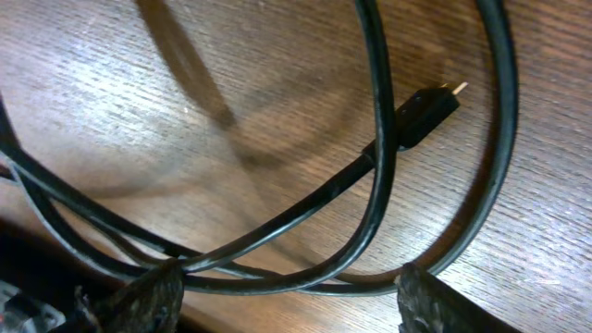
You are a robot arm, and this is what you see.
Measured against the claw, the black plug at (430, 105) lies right.
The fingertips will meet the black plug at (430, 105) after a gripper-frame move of 3.9 cm right, 5.1 cm up and 1.4 cm forward.
